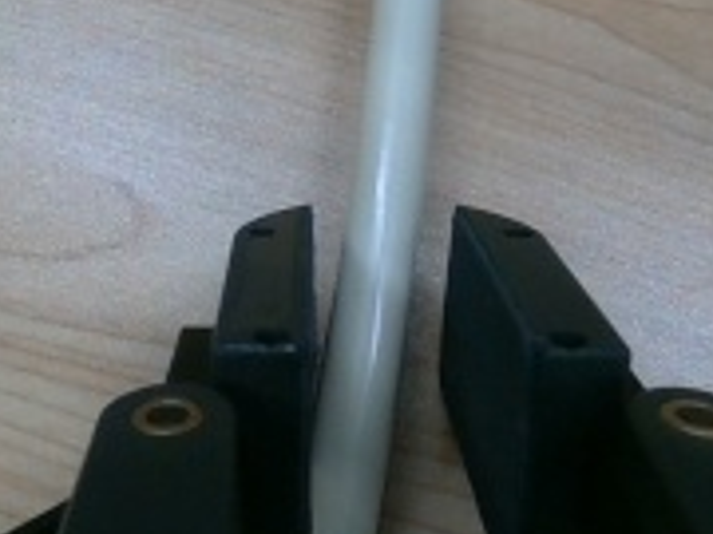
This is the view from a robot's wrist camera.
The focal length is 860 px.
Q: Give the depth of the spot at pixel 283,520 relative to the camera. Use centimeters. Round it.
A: 8 cm
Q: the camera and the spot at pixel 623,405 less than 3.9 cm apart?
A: no
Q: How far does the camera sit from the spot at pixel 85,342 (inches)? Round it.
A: 4 in
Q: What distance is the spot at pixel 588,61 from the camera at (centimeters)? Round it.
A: 13 cm
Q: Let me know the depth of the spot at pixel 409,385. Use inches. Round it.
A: 4 in
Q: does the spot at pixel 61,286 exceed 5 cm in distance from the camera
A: yes
